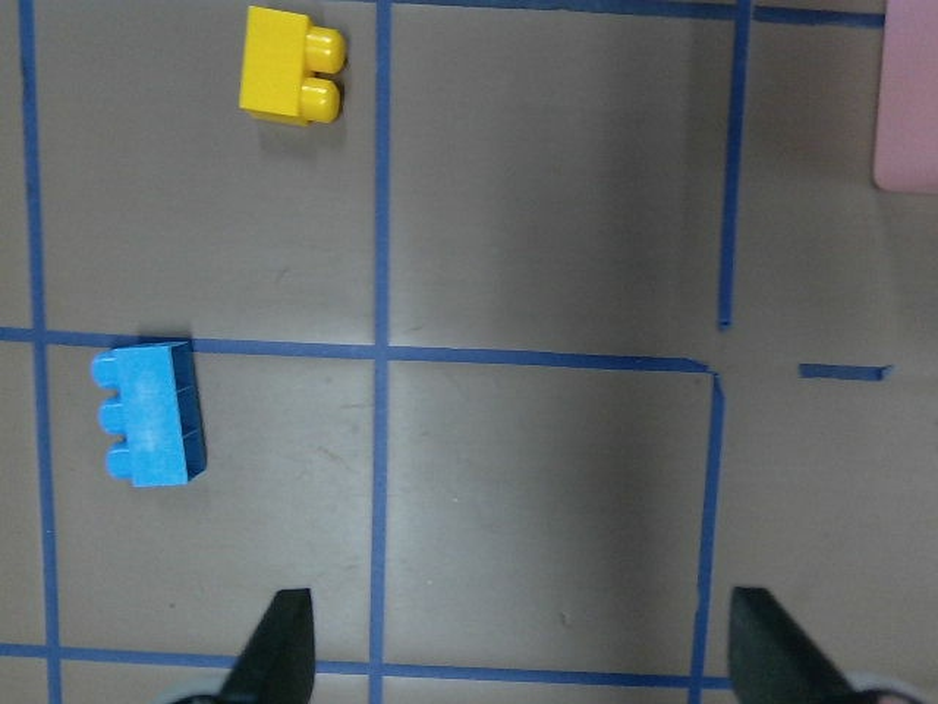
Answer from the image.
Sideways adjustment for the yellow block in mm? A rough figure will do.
left by 132 mm
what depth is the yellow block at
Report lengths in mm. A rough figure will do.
~426 mm
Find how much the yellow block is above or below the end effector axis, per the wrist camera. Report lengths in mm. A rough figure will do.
up by 218 mm
